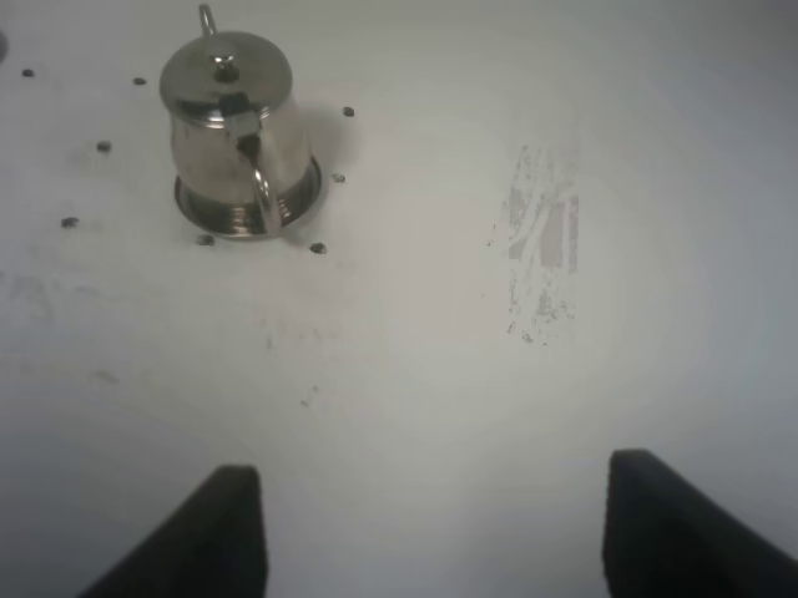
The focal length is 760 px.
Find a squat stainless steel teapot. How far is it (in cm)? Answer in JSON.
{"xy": [247, 168], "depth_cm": 42.8}
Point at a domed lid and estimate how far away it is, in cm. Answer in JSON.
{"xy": [220, 65], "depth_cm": 41.8}
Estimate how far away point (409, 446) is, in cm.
39.2
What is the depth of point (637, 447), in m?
0.395
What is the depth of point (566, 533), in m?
0.367
